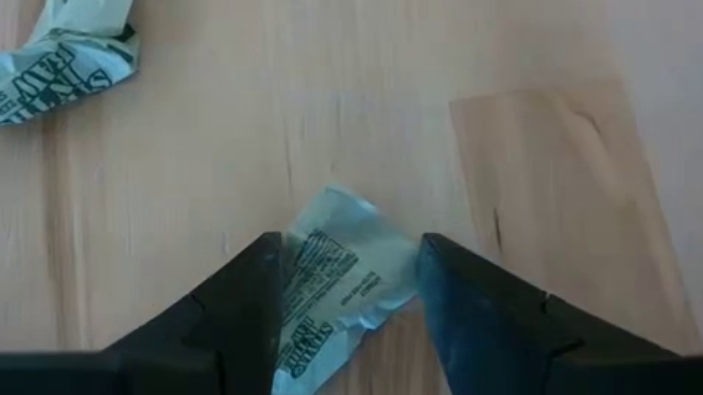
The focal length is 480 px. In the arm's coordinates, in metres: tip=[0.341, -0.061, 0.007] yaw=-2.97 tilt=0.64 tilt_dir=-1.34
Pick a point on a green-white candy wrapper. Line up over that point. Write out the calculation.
Green-white candy wrapper: at (336, 288)
Spot straight below the gripper: (355, 254)
Gap right in the picture ~ -0.004 m
Gap up in the picture ~ -0.007 m
Picture right, in the arm's axes = (cos(yaw), sin(yaw)) = (cos(-2.97), sin(-2.97)) = (-0.985, -0.171)
Picture up, in the arm's axes = (-sin(yaw), cos(yaw)) = (0.171, -0.985)
Move = gap right * picture right + gap up * picture up = -0.004 * (-0.985, -0.171) + (-0.007) * (0.171, -0.985) = (0.003, 0.008) m
Target = tip + move = (0.341, -0.061) + (0.003, 0.008) = (0.344, -0.053) m
Length of the move = sqrt(0.003**2 + 0.008**2) = 0.009 m
Lined up before the move (within 0.02 m)? 0.009 < 0.02, so yes
